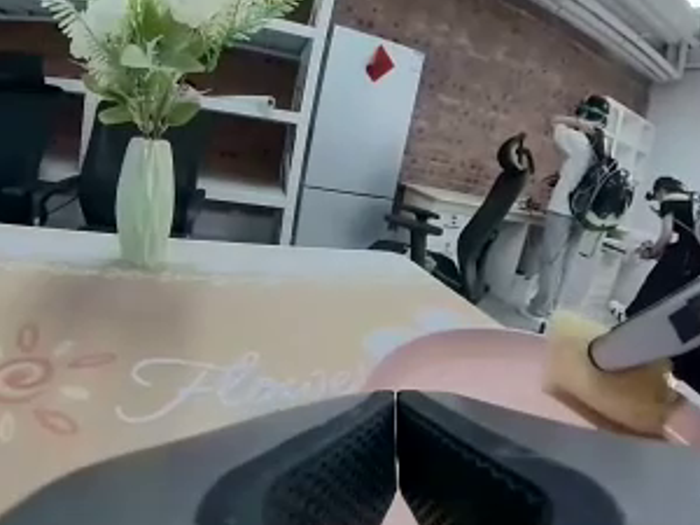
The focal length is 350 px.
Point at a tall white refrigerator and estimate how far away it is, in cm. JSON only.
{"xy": [369, 80], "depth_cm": 175.4}
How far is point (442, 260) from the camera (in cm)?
171.2
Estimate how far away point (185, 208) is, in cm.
111.5
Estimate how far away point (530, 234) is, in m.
2.634
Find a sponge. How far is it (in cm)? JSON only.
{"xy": [633, 400], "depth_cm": 20.0}
